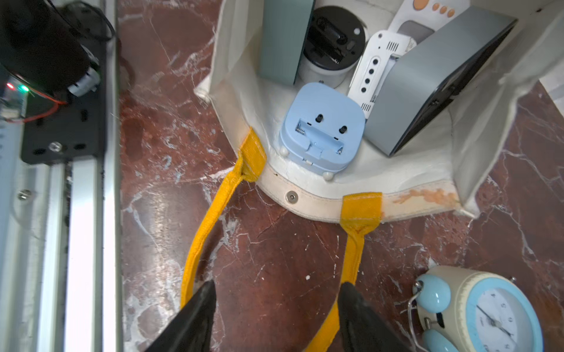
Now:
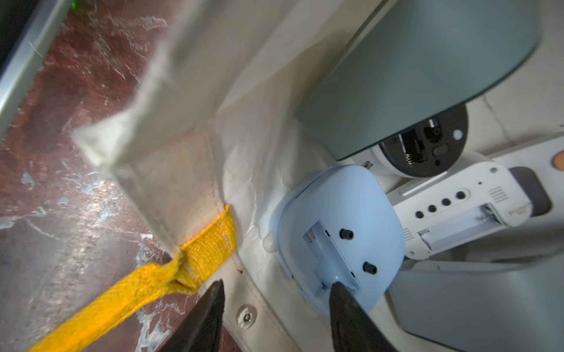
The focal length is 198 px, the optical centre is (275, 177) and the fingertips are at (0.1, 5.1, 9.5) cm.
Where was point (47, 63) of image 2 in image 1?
[121, 120]
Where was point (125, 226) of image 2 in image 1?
[190, 177]
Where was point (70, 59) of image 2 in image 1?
[130, 113]
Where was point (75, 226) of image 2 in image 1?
[168, 185]
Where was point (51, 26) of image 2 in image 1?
[116, 102]
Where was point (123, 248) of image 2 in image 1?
[195, 188]
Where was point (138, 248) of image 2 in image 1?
[201, 185]
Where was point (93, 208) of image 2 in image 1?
[172, 175]
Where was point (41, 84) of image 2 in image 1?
[123, 130]
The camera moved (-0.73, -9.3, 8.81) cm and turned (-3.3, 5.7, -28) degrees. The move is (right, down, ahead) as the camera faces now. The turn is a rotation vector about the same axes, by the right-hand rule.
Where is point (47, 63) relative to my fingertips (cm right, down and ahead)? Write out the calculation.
Same point in image 1: (121, 120)
Lens distortion: small
Corrected for the turn = (121, 120) rotated by (3.3, -5.7, 28) degrees = (137, 24)
Disparity in x = 137 − 47 = 90 px
Pixels from centre = 137 − 275 = -138 px
Depth = (focal length × move right − pixels from centre × move ahead) ÷ disparity = (198 × (-0.73) − (-138) × 8.81) ÷ 90 = (-144.54 − (-1215.78)) ÷ 90 = 1071.24 ÷ 90 = 11.9 cm
Right of the camera ≈ -13.8 cm
Down from the camera ≈ -6.4 cm
From the fingertips = (right, down, depth) − fingertips = (-13.8, -6.4, 11.9) − (0.1, 5.1, 9.5) = (-13.9, -11.5, 2.4) cm
Would the fingertips close on that exact spot? no
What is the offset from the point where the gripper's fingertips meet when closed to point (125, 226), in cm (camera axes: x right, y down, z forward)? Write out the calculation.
Same point in image 1: (190, 177)
Lens distortion: small
Corrected for the turn = (190, 177) rotated by (3.3, -5.7, 28) degrees = (179, 119)
Disparity in y = 119 − 226 = -107 px
Pixels from centre = 119 − 177 = -58 px
Depth = (focal length × move down − pixels from centre × move ahead) ÷ disparity = (198 × (-9.3) − (-58) × 8.81) ÷ (-107) = (-1841.4 − (-510.98)) ÷ (-107) = -1330.42 ÷ (-107) = 12.4 cm
Right of the camera ≈ -9.4 cm
Down from the camera ≈ 2.9 cm
From the fingertips = (right, down, depth) − fingertips = (-9.4, 2.9, 12.4) − (0.1, 5.1, 9.5) = (-9.5, -2.2, 2.9) cm
Would the fingertips close on that exact spot? no
